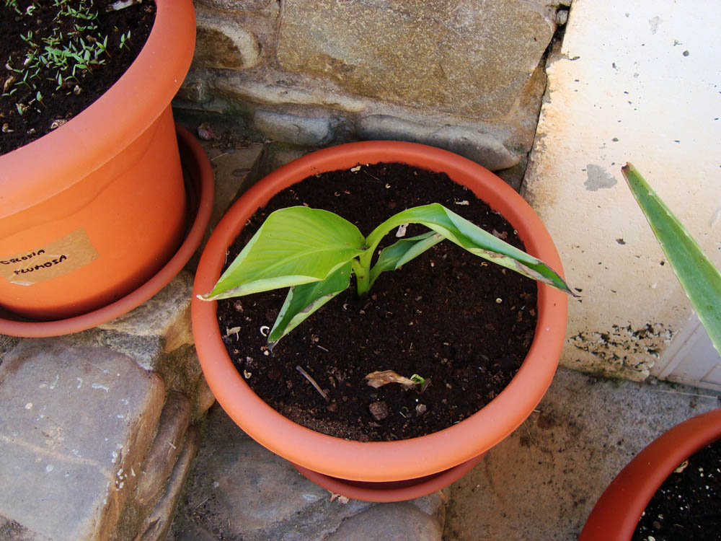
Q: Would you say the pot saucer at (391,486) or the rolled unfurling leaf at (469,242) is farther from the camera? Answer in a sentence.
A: In this photo, of the pot saucer at (391,486) and the rolled unfurling leaf at (469,242), the more distant one is the pot saucer.
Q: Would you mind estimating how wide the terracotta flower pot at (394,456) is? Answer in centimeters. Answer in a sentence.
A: The real width of the terracotta flower pot at (394,456) is roughly 30.2 cm.
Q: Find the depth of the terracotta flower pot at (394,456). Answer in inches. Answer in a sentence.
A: The distance from the camera to the terracotta flower pot at (394,456) is 29.6 in.
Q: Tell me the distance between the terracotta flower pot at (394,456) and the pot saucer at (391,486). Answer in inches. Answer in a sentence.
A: The terracotta flower pot at (394,456) and the pot saucer at (391,486) are 5.9 in apart.
